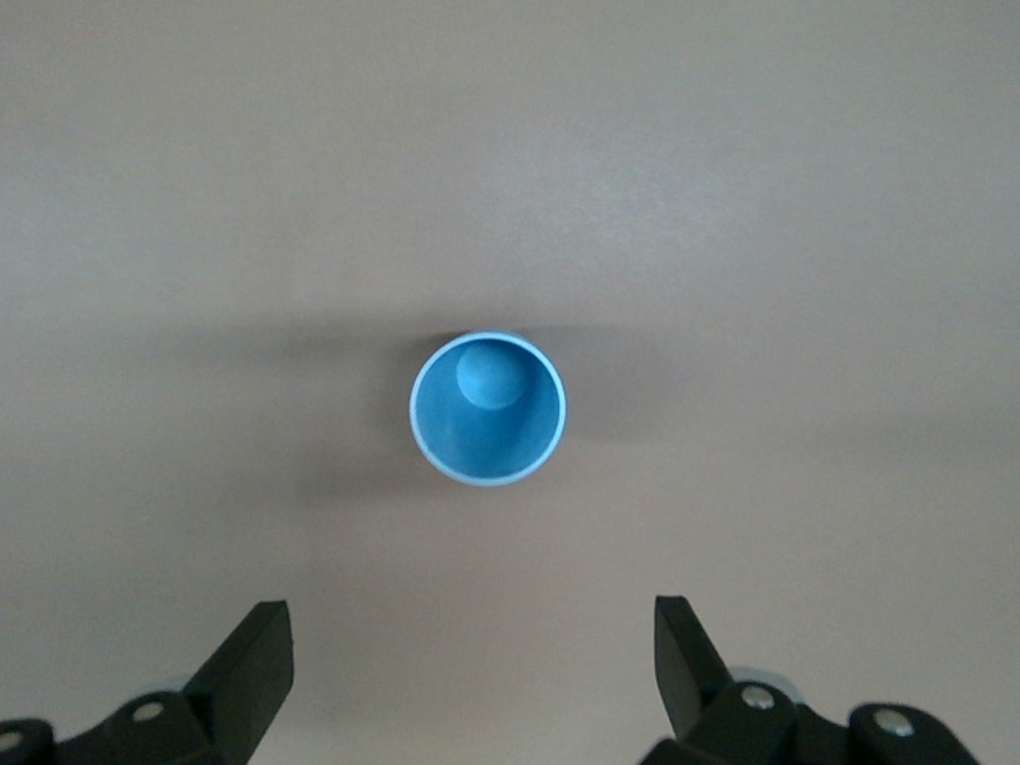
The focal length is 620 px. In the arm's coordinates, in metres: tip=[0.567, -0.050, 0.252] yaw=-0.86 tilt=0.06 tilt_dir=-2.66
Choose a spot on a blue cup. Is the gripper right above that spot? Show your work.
Blue cup: at (486, 394)
Going straight down, the gripper lands at: (498, 412)
Gap right in the image: about -0.008 m
Gap up in the image: about 0.011 m
Image right, in the arm's axes = (cos(yaw), sin(yaw)) = (cos(-0.86), sin(-0.86)) = (0.652, -0.758)
Image up, in the arm's axes = (-sin(yaw), cos(yaw)) = (0.758, 0.652)
Move = gap right * image right + gap up * image up = -0.008 * (0.652, -0.758) + 0.011 * (0.758, 0.652) = (0.003, 0.013) m
Target = tip + move = (0.567, -0.050) + (0.003, 0.013) = (0.570, -0.037) m
Length of the move = sqrt(0.003^2 + 0.013^2) = 0.013 m
Lined up (within 0.02 m)? 0.013 < 0.02, so yes
